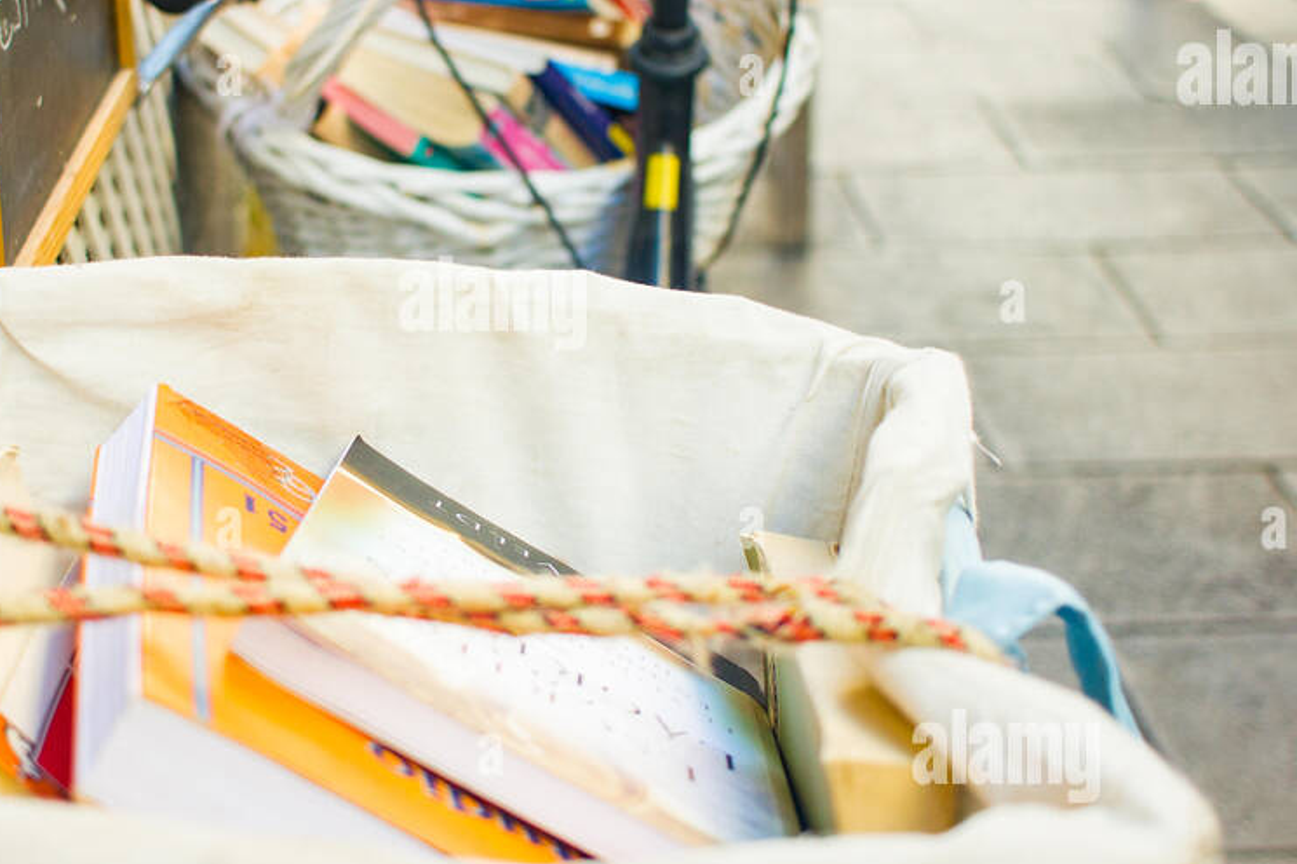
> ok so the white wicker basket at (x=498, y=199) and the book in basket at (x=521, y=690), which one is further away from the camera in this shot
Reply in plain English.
The white wicker basket, I'd say.
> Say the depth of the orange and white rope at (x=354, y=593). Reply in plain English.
Maybe 718 millimeters.
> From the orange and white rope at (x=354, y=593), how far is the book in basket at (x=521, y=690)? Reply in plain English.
About 99 millimeters apart.
